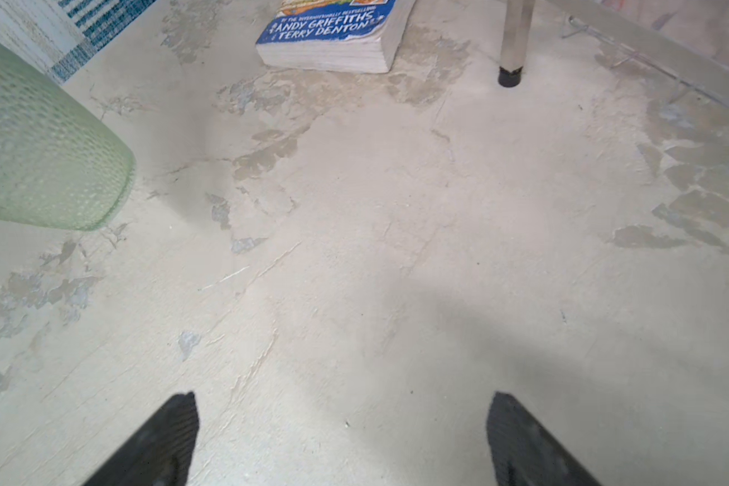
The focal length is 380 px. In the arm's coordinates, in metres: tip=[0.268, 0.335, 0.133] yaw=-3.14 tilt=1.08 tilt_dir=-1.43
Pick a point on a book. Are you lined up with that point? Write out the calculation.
Book: pixel (338, 25)
Where the gripper would land if lowered vertically: (397, 450)
Gap right in the image ≈ -0.019 m
Gap up in the image ≈ 0.290 m
Image right, in the arm's axes = (cos(yaw), sin(yaw)) = (cos(-3.14), sin(-3.14)) = (-1.000, -0.002)
Image up, in the arm's axes = (-sin(yaw), cos(yaw)) = (0.002, -1.000)
Move = gap right * image right + gap up * image up = -0.019 * (-1.000, -0.002) + 0.290 * (0.002, -1.000) = (0.020, -0.290) m
Target = tip + move = (0.268, 0.335) + (0.020, -0.290) = (0.288, 0.045) m
Length of the move = sqrt(0.020^2 + (-0.290)^2) = 0.291 m
Lined up (within 0.02 m)? 0.291 >= 0.02, so no
